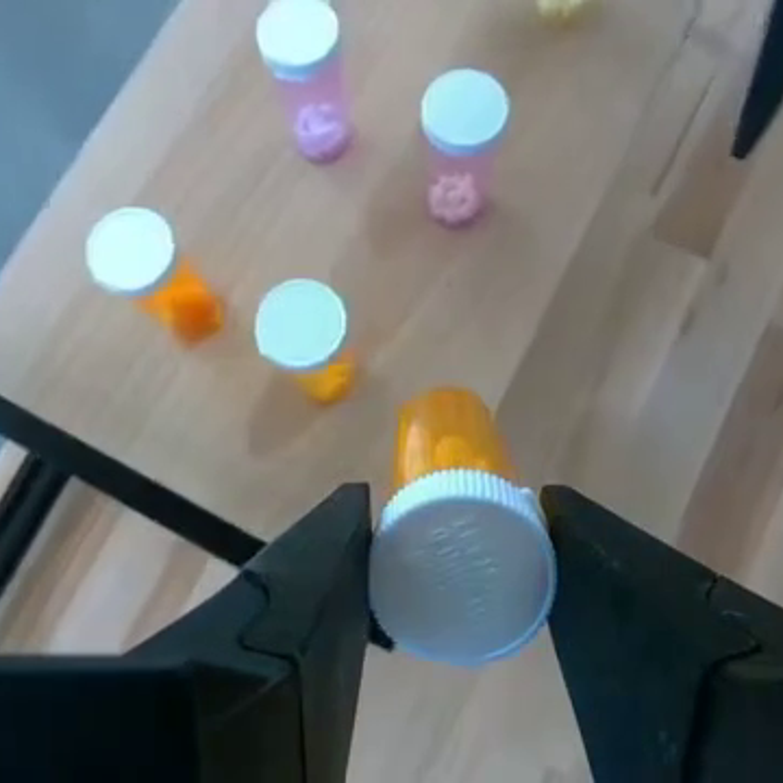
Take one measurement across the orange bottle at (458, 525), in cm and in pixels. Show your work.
True span ≈ 2.1 cm
Edge pixels: (377, 525), (544, 525)
Span in the image = 544 - 377 = 167 px
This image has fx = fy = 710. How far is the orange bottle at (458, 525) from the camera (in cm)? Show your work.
Depth = focal length × true span / span in the image = 710 × 2.1 / 167 = 8.9 cm
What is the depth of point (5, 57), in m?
1.461
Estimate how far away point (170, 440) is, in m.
0.259
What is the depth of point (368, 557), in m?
0.091
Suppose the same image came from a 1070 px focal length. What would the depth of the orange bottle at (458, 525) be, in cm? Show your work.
Depth = focal length × true span / span in the image = 1070 × 2.1 / 167 = 13.5 cm
